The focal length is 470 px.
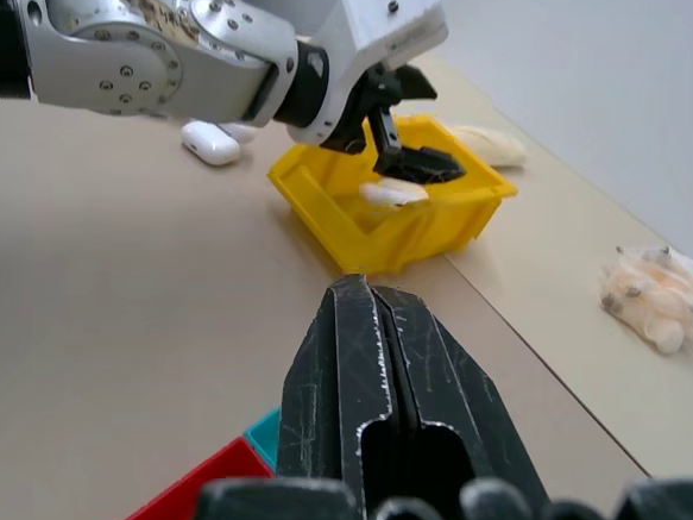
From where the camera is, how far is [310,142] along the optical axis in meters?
0.32

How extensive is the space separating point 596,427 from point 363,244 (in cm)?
20.7

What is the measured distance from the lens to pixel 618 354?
1.310 ft

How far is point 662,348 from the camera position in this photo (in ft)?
1.38

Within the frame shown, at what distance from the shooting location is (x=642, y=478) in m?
0.31

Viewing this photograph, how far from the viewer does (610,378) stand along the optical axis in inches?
14.63

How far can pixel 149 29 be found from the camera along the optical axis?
0.21m

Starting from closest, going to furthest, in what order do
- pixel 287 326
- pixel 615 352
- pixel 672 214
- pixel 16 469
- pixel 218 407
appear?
pixel 16 469 → pixel 218 407 → pixel 287 326 → pixel 615 352 → pixel 672 214

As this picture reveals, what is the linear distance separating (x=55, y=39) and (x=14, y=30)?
0.02 m

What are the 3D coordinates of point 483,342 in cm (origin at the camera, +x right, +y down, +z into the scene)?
(10.3, 6.2, 35.7)

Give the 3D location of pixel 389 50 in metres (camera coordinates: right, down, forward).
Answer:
(0.024, -0.118, 0.268)

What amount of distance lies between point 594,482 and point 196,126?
402mm

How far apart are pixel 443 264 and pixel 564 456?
0.574 feet

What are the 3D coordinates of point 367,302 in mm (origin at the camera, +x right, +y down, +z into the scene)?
(3, 7, 77)

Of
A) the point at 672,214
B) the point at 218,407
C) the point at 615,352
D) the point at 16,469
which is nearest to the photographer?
the point at 16,469

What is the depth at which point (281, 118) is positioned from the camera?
11.80 inches

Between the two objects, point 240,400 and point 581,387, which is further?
point 581,387

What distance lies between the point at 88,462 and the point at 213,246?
166 mm

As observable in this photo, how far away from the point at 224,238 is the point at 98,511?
197 mm

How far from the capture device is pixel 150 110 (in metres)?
0.25

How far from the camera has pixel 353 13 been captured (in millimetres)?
266

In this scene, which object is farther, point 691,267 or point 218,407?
point 691,267
